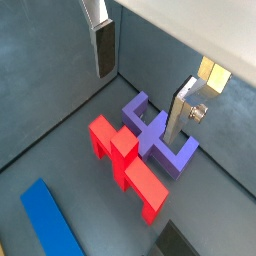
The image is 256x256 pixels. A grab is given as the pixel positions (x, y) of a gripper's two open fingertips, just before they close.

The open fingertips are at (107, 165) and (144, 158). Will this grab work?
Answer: Yes

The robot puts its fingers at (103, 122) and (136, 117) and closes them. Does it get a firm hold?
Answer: No

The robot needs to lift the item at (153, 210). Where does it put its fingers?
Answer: [[112, 179], [136, 135]]

